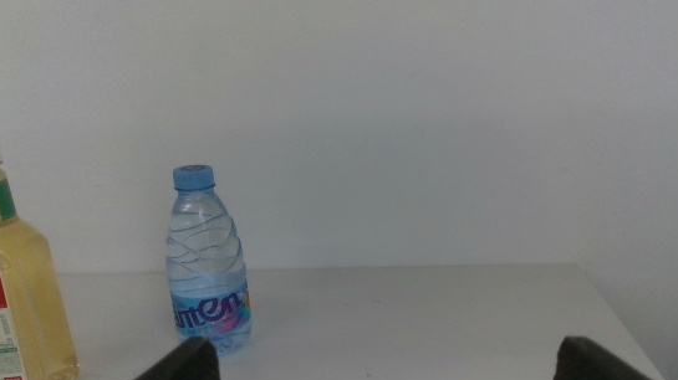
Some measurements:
gripper to the juice bottle @ (4,298): go left or go right?
Left.
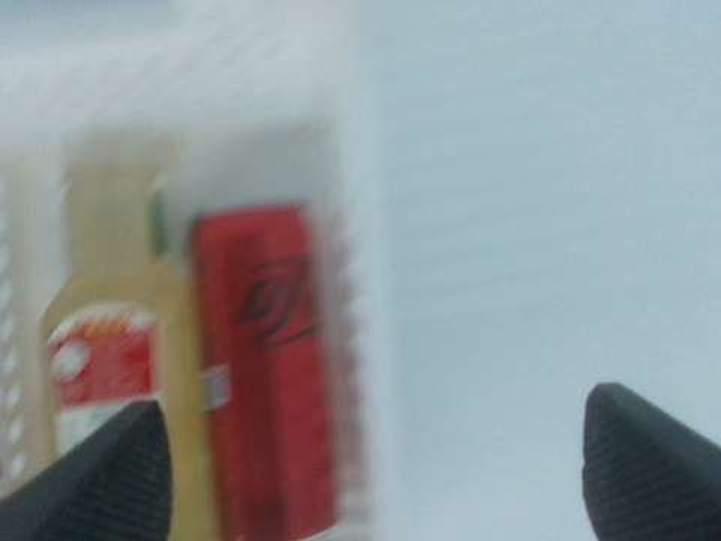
gripper to the red soda can @ (262,392): go left or go right?
Left.
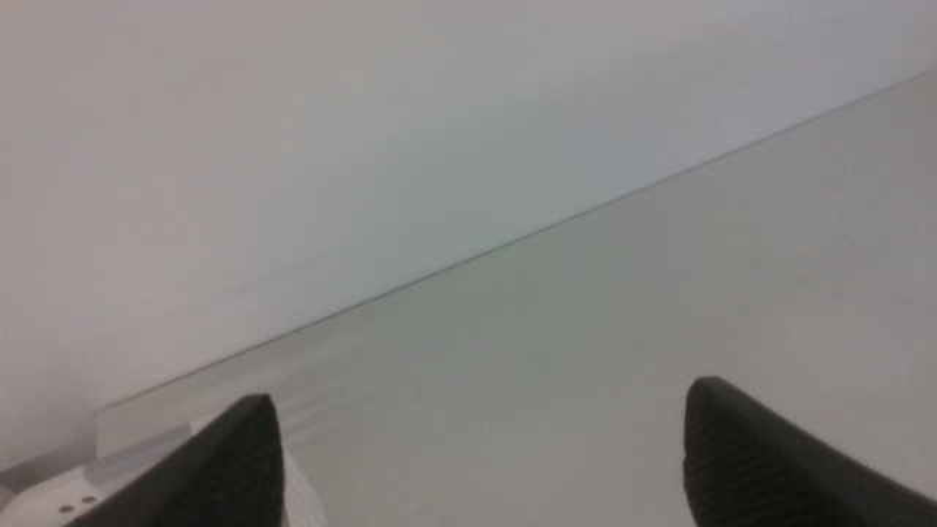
gripper to the dustbin @ (66,505): go left or go right?
Left.
